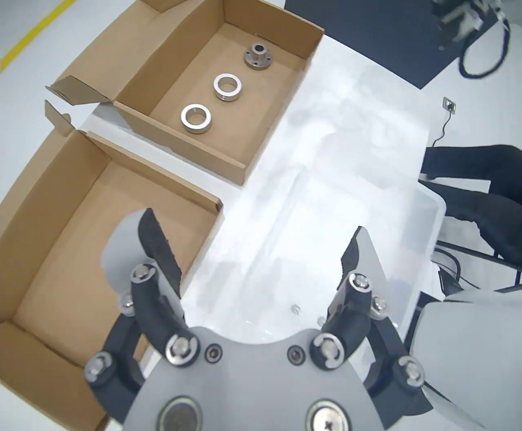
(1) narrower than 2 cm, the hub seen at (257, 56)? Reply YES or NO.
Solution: NO.
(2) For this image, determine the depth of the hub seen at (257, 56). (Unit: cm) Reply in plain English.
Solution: It's about 36.0 cm away.
